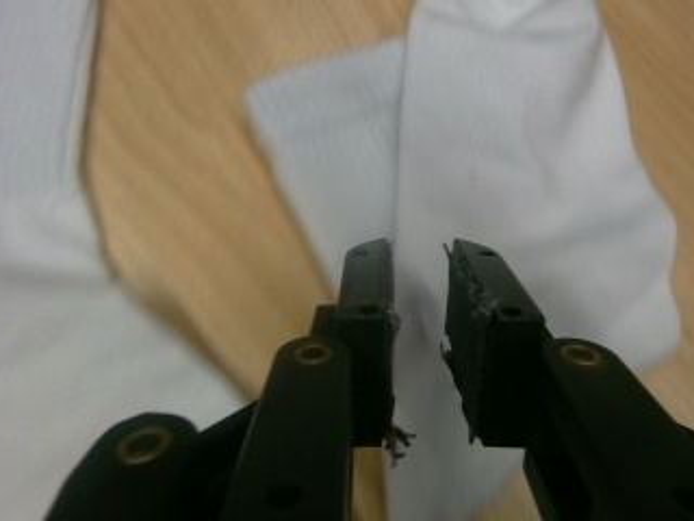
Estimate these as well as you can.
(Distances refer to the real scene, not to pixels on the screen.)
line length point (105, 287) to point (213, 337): 1.2 inches
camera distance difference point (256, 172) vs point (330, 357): 2.7 inches
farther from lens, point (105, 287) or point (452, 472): Point (105, 287)
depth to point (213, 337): 5.0 inches
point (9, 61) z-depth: 5.6 inches
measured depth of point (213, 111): 5.7 inches
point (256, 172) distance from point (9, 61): 3.1 inches
